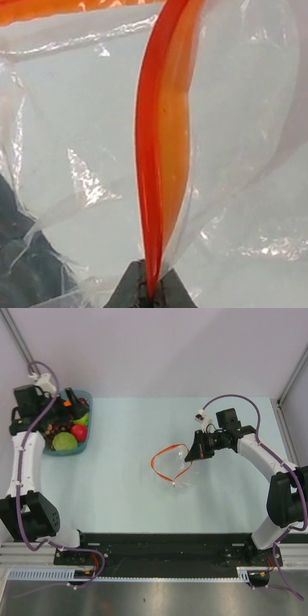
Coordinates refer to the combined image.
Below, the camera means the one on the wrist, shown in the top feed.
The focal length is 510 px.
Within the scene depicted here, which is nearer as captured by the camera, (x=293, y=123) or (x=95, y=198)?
(x=293, y=123)

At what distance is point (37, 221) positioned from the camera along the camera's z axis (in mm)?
452

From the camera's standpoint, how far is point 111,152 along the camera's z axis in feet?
1.272

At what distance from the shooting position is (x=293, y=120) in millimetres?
276

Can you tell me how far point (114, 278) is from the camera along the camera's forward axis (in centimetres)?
38.6

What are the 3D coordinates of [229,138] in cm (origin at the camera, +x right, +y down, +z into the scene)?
(4.3, -0.9, 29.9)

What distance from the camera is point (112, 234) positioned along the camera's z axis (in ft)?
1.297

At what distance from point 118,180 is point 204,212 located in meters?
0.096

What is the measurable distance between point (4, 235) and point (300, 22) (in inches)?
13.45

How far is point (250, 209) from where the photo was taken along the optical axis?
0.296 metres

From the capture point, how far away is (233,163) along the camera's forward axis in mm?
299

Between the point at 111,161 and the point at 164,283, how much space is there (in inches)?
10.74

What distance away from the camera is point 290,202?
0.924ft

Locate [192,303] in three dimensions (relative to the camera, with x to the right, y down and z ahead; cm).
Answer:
(0.8, 3.1, 10.6)

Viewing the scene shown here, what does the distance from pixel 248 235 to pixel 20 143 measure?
9.55 inches

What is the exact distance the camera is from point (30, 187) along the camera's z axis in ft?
1.486

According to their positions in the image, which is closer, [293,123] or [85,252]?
[293,123]

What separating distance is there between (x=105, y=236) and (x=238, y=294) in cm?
13.2

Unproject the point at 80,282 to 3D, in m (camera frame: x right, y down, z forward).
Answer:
(-0.062, 0.107, 0.424)

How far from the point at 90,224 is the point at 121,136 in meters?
0.080
